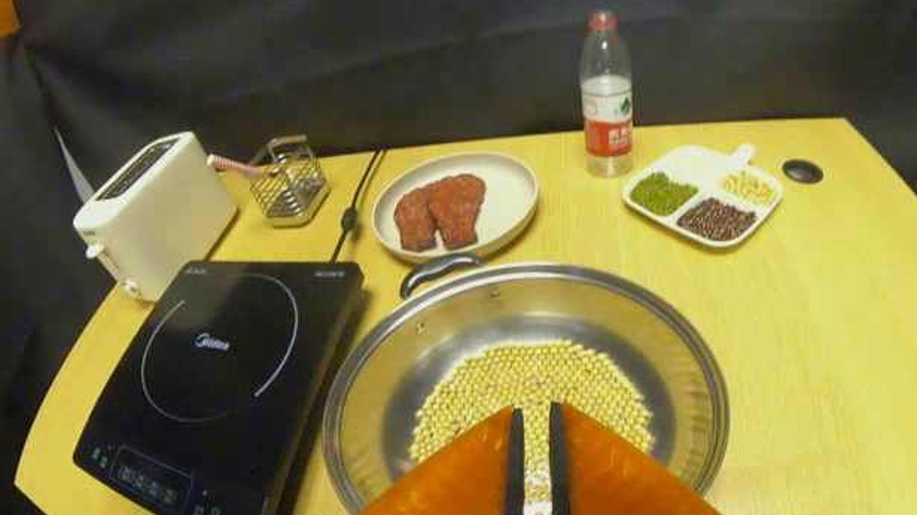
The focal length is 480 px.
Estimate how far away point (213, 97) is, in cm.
65.5
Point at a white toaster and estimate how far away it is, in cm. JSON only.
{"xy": [149, 224], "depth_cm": 44.6}
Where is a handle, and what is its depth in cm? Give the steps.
Position in the image: (441, 265)
Endpoints: (399, 288), (474, 254)
Apparent size = sqrt((474 - 399)^2 + (288 - 254)^2) = 82 px
Actual size ≈ 8.4 cm
Depth = focal length * actual size / apparent size = 480 * 8.4 / 82 = 49.2 cm
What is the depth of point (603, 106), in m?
0.54
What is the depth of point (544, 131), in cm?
72.1
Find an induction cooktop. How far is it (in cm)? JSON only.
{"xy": [197, 447], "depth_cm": 26.9}
